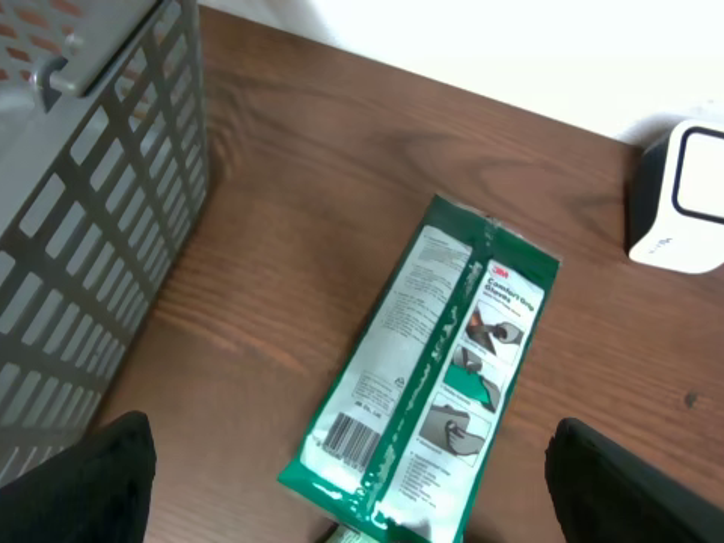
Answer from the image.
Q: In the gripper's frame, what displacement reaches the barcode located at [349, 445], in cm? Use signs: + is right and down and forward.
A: (-0.4, 20.3, 19.8)
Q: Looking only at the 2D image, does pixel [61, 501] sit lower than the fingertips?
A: yes
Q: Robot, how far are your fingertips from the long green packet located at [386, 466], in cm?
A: 28.8
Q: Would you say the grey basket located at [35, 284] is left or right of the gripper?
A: left
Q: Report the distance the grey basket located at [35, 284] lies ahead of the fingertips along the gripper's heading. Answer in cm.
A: 11.2
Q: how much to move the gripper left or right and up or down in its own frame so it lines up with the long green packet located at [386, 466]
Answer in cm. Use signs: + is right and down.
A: (2.4, 21.5)
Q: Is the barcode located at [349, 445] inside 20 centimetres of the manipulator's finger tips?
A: no
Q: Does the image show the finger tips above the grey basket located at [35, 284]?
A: no
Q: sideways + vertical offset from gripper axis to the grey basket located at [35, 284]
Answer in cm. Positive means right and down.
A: (-13.5, 2.3)
